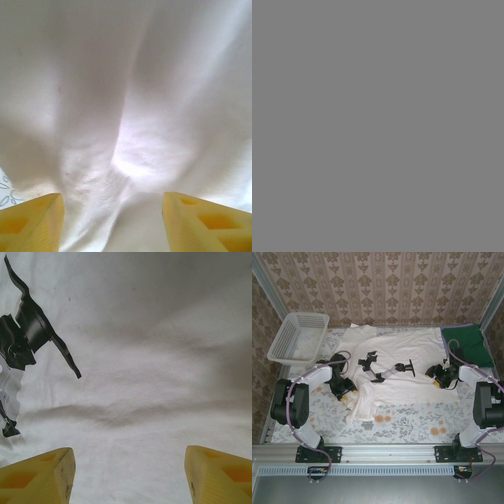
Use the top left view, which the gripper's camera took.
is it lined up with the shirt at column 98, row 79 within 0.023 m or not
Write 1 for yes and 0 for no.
0

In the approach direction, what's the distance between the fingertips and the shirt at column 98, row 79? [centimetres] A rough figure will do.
About 2 cm, forward only.

